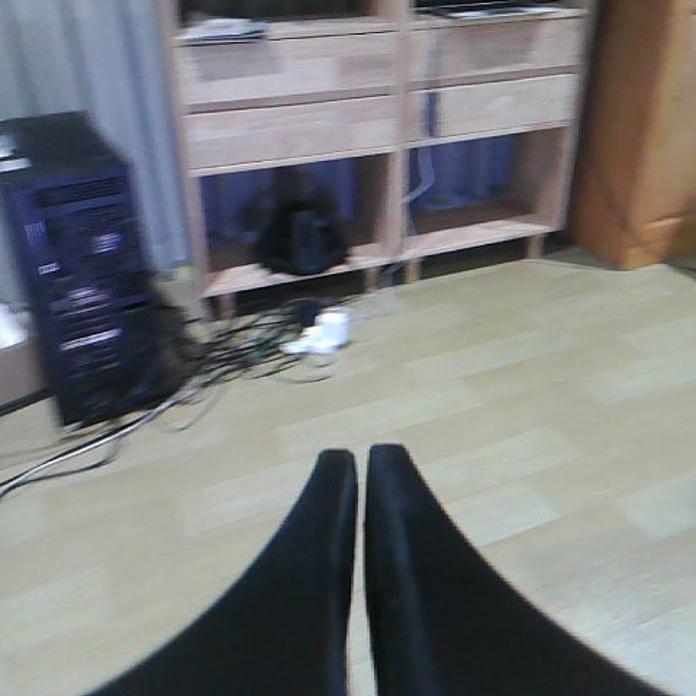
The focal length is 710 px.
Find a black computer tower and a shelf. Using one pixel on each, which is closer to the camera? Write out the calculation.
Black computer tower: pixel (76, 261), depth: about 142.5 cm
Shelf: pixel (299, 131), depth: about 174.7 cm
Comparison: 142.5 < 174.7
Closer to the camera: black computer tower
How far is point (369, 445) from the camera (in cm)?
152.9
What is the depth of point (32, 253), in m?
1.381
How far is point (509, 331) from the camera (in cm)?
196.7
